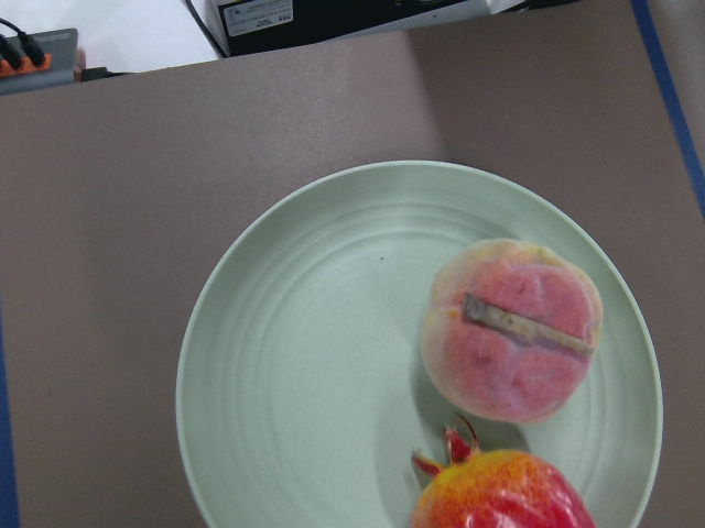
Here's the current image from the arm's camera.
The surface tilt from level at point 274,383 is 12°.
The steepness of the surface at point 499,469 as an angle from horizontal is 65°.
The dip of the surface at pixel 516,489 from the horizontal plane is 40°.
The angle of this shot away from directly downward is 13°.
